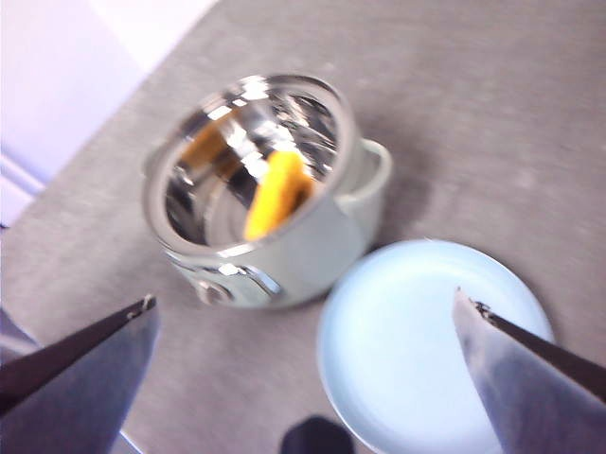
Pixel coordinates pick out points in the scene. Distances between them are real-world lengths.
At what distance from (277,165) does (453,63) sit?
11.77 inches

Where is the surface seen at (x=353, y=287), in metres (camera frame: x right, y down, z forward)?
(0.044, 0.063, 0.439)

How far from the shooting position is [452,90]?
560 millimetres

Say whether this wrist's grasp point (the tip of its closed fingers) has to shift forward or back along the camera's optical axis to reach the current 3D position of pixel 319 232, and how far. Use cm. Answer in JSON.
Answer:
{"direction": "forward", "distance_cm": 24.8}

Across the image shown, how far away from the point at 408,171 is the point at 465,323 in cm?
41.1

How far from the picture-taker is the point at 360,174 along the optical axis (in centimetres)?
39.1

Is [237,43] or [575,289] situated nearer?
[575,289]

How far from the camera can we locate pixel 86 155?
0.807 m

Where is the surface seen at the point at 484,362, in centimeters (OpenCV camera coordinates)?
(4.5, 3.6, 11.2)

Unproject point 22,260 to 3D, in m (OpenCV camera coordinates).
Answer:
(-0.472, 0.057, 0.701)

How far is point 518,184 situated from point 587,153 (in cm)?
7.5

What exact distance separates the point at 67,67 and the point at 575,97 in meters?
1.375

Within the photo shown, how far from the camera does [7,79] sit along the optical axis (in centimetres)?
121.8

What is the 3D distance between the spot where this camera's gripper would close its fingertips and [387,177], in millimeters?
258

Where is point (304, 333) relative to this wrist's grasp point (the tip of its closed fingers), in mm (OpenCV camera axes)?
(-6, 88, 318)

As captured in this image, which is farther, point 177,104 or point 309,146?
point 177,104

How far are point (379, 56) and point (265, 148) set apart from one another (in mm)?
268

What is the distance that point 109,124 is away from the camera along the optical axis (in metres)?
0.840

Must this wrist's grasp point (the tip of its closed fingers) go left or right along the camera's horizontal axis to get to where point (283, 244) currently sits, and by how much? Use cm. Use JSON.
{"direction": "left", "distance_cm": 2.3}

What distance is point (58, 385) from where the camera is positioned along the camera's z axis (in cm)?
8.1

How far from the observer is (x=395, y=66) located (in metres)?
0.626

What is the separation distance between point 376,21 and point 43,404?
0.744 metres

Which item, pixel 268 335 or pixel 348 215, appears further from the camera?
pixel 268 335

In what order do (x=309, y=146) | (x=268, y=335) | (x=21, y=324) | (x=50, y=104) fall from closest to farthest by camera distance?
(x=268, y=335) < (x=309, y=146) < (x=21, y=324) < (x=50, y=104)

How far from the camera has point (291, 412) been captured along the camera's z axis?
412mm

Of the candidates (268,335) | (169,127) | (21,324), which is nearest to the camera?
(268,335)

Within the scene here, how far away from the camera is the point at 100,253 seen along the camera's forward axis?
25.19 inches
